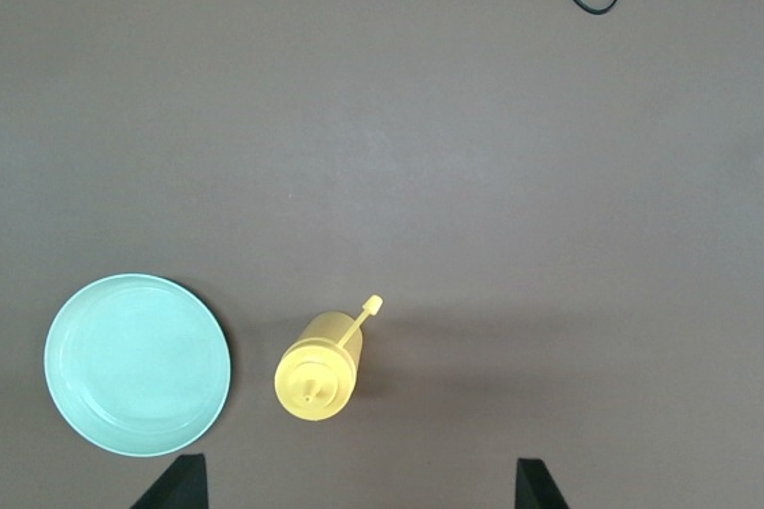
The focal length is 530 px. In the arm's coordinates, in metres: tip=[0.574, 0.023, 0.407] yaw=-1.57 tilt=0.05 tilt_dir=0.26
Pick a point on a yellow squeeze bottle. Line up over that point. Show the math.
Yellow squeeze bottle: at (317, 372)
Where the gripper would land: (392, 310)
Gap right in the picture ≈ -0.055 m
Gap up in the picture ≈ -0.027 m
Picture right, in the arm's axes = (cos(yaw), sin(yaw)) = (cos(-1.57), sin(-1.57)) = (0.001, -1.000)
Picture up, in the arm's axes = (-sin(yaw), cos(yaw)) = (1.000, 0.001)
Move = gap right × picture right + gap up × picture up = -0.055 × (0.001, -1.000) + (-0.027) × (1.000, 0.001) = (-0.027, 0.055) m
New position = tip + move = (0.574, 0.023) + (-0.027, 0.055) = (0.547, 0.078) m
Distance to move = √((-0.027)² + 0.055²) = 0.061 m
Already lined up (within 0.02 m)? 0.061 ≥ 0.02, so no
